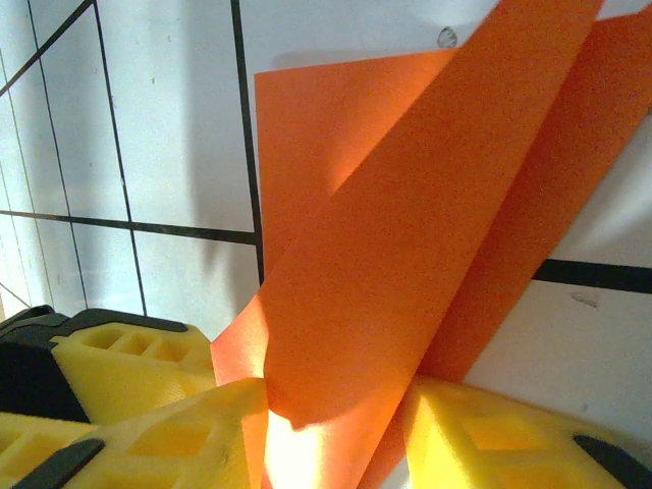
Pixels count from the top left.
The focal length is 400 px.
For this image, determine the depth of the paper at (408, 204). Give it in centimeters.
7.2 centimeters or so.

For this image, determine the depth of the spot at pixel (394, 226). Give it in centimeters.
7.4 centimeters or so.

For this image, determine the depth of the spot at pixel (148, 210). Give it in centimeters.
17.4 centimeters or so.

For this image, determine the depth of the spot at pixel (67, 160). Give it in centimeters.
24.0 centimeters or so.

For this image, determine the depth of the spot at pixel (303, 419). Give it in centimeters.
10.0 centimeters or so.

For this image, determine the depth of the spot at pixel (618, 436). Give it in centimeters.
6.6 centimeters or so.

